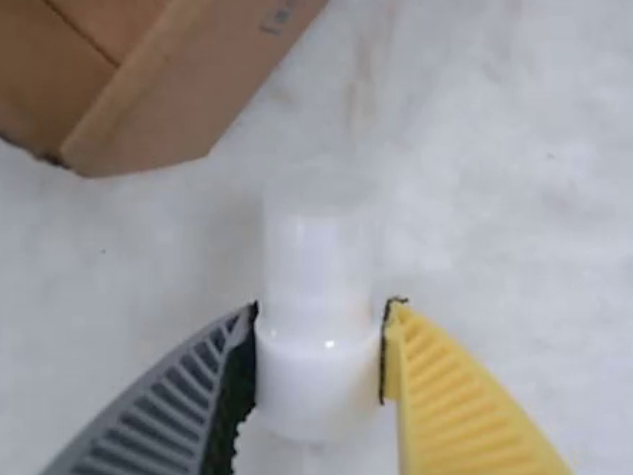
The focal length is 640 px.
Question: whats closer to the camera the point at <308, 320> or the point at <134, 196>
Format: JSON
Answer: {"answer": "point at <308, 320>"}

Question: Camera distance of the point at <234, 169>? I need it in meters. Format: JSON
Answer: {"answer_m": 0.153}

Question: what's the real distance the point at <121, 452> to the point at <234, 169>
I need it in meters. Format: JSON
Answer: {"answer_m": 0.077}

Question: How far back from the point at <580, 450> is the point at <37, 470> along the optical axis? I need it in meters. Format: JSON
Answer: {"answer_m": 0.034}

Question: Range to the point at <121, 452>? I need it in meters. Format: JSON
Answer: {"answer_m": 0.092}

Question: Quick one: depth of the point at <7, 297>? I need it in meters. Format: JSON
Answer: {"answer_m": 0.172}

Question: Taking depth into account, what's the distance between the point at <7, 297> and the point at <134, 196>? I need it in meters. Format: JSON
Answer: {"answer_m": 0.046}

